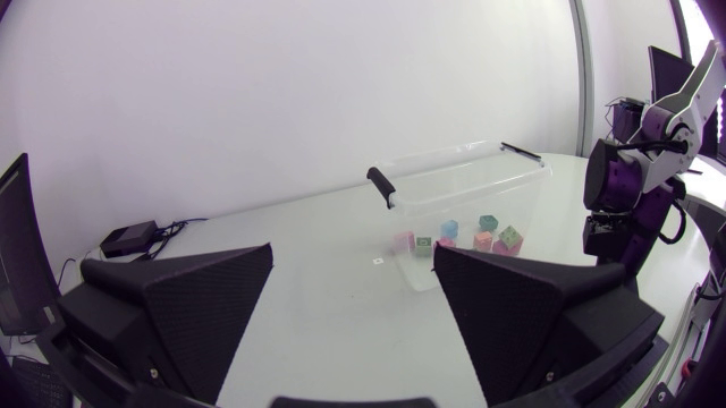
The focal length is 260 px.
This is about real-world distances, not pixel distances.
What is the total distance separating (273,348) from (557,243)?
1.821 ft

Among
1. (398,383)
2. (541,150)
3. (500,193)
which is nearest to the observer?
(398,383)

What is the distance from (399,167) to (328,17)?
0.506 meters

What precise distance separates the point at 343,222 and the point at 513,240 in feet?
1.293

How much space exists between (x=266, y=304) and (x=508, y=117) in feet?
3.363

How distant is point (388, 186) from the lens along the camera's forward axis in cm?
34.0

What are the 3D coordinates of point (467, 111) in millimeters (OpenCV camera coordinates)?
(410, -260, 823)

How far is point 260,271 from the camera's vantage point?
0.090 metres

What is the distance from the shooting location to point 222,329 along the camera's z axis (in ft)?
0.206

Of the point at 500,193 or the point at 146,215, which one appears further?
the point at 146,215

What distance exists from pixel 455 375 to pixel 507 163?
0.385 m

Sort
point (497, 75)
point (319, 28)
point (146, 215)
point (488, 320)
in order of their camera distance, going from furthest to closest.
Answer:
point (497, 75)
point (146, 215)
point (319, 28)
point (488, 320)

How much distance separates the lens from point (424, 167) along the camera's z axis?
47.4 cm

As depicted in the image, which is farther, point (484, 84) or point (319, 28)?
point (484, 84)

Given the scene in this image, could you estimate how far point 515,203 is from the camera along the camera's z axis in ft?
1.127

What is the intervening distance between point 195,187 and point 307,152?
0.388 meters

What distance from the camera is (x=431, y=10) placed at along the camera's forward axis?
0.669 metres

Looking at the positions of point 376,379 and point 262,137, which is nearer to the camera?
point 376,379

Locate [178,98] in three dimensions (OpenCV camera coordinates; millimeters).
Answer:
(-522, -261, 614)

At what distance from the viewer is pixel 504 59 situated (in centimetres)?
77.7

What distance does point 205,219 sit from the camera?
2.498 feet

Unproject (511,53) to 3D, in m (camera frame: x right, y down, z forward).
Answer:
(0.622, -0.514, 0.773)

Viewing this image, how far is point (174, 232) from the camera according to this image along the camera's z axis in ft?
2.214
